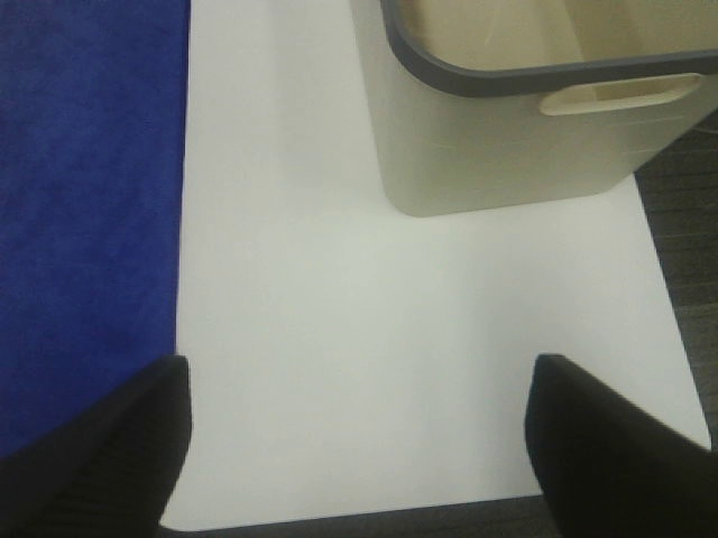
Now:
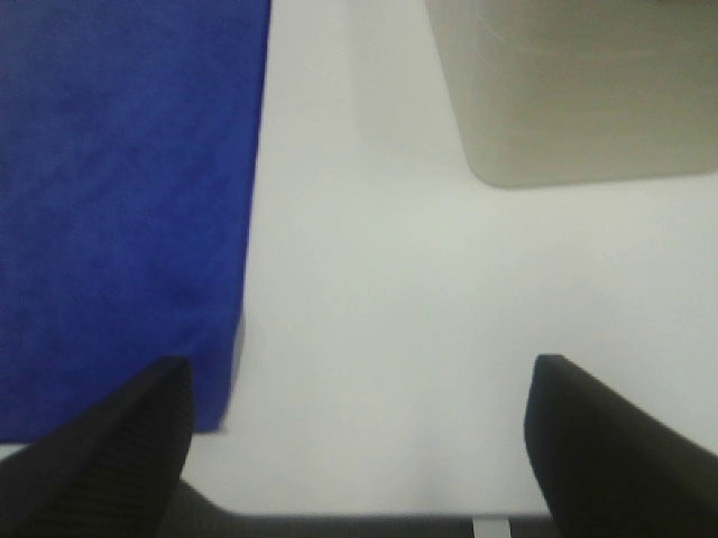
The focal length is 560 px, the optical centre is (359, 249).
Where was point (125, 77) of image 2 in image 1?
[34, 93]
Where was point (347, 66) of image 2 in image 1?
[268, 78]
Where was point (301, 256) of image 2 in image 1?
[229, 297]
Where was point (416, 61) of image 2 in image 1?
[338, 71]
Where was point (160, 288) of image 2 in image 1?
[97, 336]
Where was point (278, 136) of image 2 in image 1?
[201, 163]
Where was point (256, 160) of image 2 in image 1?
[180, 192]
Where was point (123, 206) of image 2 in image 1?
[51, 248]
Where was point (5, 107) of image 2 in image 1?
out of view
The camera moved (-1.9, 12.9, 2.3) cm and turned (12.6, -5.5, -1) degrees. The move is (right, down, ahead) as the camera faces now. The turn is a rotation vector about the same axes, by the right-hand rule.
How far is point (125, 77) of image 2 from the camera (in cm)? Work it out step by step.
Same point in image 1: (34, 93)
Lens distortion: small
With the camera's turn undone = (34, 93) rotated by (-12.6, 5.5, 1) degrees = (114, 220)
Parallax in y = 220 - 77 = 143 px
Pixels from centre = 220 - 249 = -29 px
Depth = (focal length × move down - pixels from centre × move ahead) / parallax = (560 × 12.9 - (-29) × 2.3) / 143 = (7224 - (-66.7)) / 143 = 7290.7 / 143 = 51.0 cm
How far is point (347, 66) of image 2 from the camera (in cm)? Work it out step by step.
Same point in image 1: (268, 78)
Lens distortion: small
With the camera's turn undone = (268, 78) rotated by (-12.6, 5.5, 1) degrees = (327, 206)
Parallax in y = 206 - 66 = 140 px
Pixels from centre = 206 - 249 = -43 px
Depth = (focal length × move down - pixels from centre × move ahead) / parallax = (560 × 12.9 - (-43) × 2.3) / 140 = (7224 - (-98.9)) / 140 = 7322.9 / 140 = 52.3 cm
